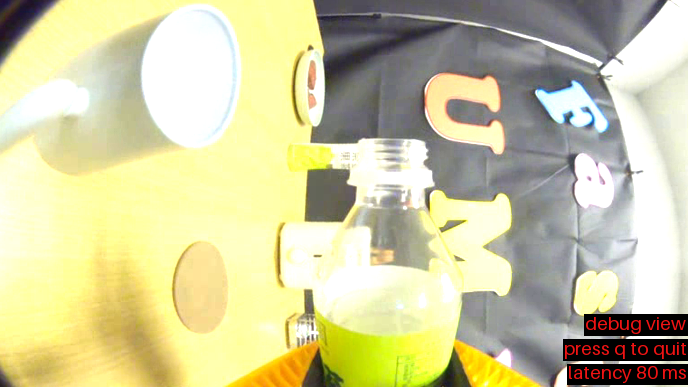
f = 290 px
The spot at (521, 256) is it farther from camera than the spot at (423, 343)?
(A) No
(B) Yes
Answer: B
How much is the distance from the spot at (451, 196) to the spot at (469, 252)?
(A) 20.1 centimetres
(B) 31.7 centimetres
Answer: A
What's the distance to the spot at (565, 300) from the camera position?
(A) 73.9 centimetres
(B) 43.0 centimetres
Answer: A
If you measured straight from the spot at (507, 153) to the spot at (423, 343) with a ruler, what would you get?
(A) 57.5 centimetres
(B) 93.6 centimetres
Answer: B
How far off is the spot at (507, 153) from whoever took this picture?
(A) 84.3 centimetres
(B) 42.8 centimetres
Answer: A
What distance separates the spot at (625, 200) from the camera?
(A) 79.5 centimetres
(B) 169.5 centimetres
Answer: A
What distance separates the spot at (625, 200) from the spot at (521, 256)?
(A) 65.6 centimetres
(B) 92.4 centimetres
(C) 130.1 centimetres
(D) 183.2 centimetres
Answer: A
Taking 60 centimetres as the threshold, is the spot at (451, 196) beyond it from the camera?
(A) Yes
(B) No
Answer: A
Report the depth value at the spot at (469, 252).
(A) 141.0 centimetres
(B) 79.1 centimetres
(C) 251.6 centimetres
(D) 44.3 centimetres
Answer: B
